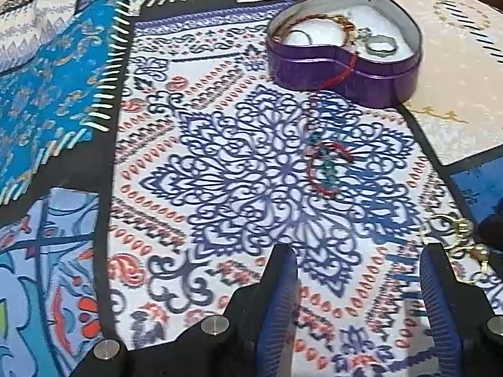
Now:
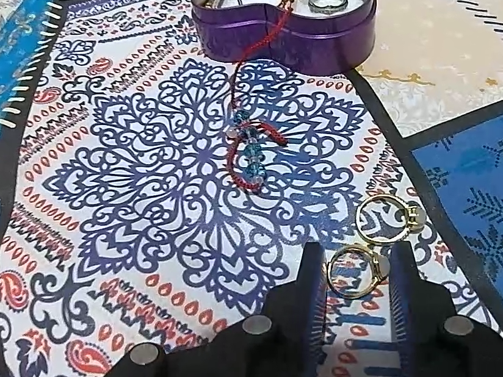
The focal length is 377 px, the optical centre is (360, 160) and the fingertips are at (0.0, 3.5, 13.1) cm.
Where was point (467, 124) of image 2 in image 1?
[492, 156]
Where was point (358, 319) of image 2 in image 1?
[416, 295]
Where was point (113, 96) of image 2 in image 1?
[194, 112]
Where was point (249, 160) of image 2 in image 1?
[326, 174]
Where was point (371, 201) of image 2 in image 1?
[423, 210]
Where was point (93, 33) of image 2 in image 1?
[165, 52]
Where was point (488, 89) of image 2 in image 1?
out of view
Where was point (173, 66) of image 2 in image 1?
[245, 90]
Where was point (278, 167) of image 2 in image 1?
[349, 179]
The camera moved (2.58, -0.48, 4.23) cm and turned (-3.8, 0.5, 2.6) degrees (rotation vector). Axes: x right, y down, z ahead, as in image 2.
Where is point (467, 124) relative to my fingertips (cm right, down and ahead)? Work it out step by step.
Same point in image 1: (492, 156)
Lens distortion: too large to triangulate
Estimated depth: about 16.6 cm
Right of the camera: about 4.9 cm
Down from the camera: about -1.6 cm
Offset = (right, down, depth) - fingertips = (4.9, -1.6, 16.6) - (0.0, 3.5, 13.1) = (4.9, -5.1, 3.5) cm
Between the fingers? no
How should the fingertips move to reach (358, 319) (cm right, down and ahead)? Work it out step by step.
Same point in image 1: (416, 295)
Lens distortion: too large to triangulate
Estimated depth: about 11.6 cm
Right of the camera: about -0.1 cm
Down from the camera: about 5.2 cm
Offset = (right, down, depth) - fingertips = (-0.1, 5.2, 11.6) - (0.0, 3.5, 13.1) = (-0.1, 1.7, -1.5) cm
Between the fingers? maybe
